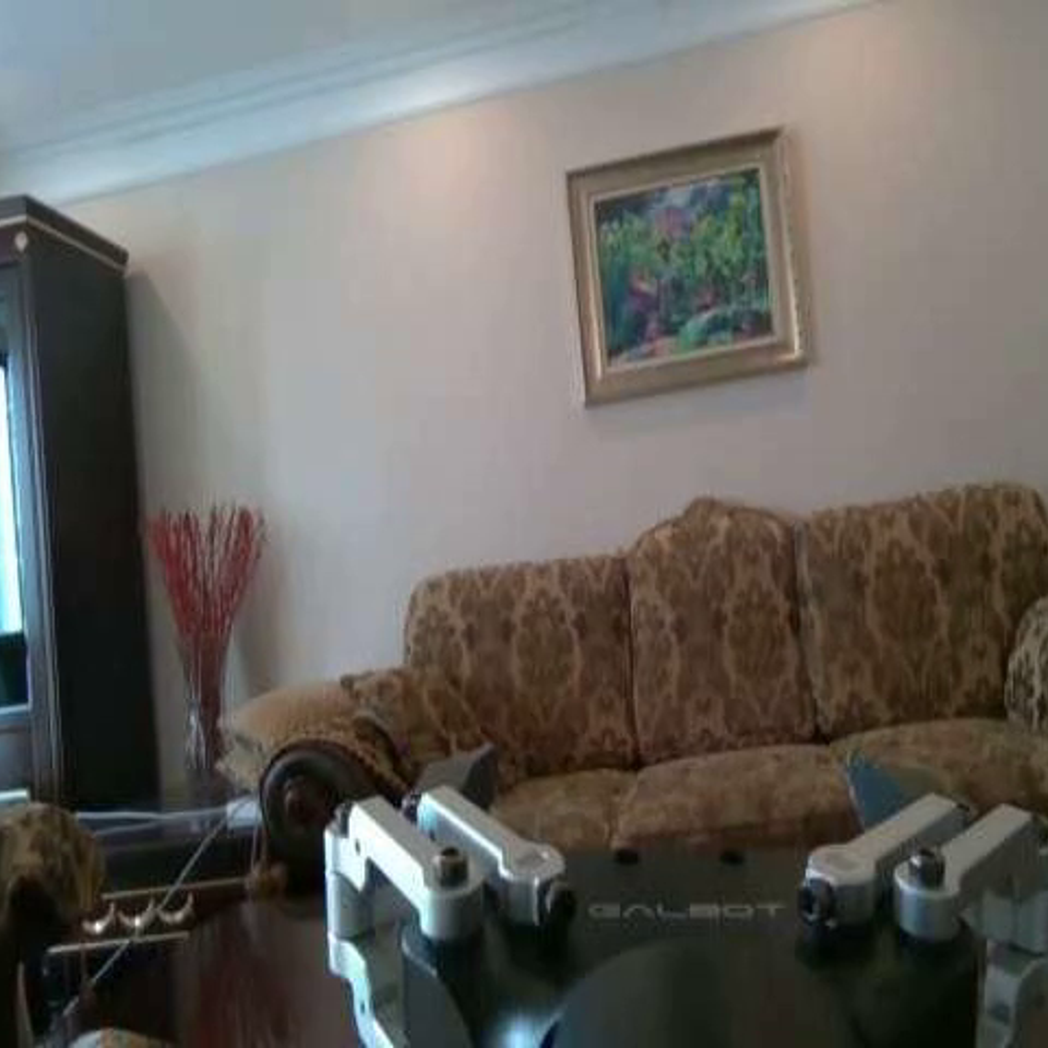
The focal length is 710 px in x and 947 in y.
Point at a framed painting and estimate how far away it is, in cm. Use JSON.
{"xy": [686, 265], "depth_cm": 256.2}
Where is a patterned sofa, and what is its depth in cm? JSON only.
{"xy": [752, 658], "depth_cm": 214.6}
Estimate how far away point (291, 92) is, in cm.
277.8
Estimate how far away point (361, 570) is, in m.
2.662
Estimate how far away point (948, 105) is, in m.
2.478
